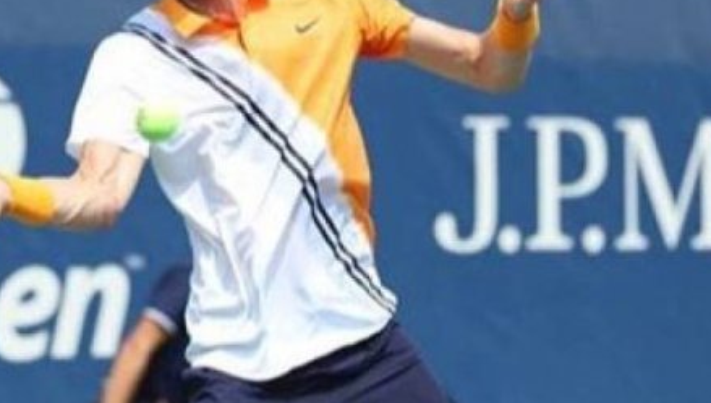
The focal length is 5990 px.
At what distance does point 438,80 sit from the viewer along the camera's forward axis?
19.9m

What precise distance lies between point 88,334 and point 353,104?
1.35 metres

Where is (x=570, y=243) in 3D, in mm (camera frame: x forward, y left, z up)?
(20358, -732, -143)

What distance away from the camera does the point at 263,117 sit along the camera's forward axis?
13.2 metres

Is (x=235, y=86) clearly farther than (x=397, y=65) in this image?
No

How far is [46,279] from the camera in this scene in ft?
61.1

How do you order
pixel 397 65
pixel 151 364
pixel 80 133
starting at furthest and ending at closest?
1. pixel 397 65
2. pixel 151 364
3. pixel 80 133

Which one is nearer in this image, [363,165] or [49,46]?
[363,165]

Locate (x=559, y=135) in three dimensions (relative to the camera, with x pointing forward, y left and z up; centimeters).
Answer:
(2037, -69, 23)

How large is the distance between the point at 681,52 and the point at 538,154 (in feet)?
3.04

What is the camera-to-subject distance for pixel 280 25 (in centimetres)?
1335

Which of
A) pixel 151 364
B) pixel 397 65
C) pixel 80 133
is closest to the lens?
pixel 80 133

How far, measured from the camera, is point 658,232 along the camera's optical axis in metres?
20.7

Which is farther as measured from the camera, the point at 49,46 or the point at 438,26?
the point at 49,46

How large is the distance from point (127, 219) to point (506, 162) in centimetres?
177

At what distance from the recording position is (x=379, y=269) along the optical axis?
19.5m

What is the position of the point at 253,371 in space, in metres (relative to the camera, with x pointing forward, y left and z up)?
(13.20, 0.22, -0.37)

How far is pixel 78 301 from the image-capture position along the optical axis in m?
18.7

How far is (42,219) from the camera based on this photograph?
1197cm

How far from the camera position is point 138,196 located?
62.0ft

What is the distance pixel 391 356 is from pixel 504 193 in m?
6.70

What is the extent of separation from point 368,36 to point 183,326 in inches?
121

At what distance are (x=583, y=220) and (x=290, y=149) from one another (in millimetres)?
7233
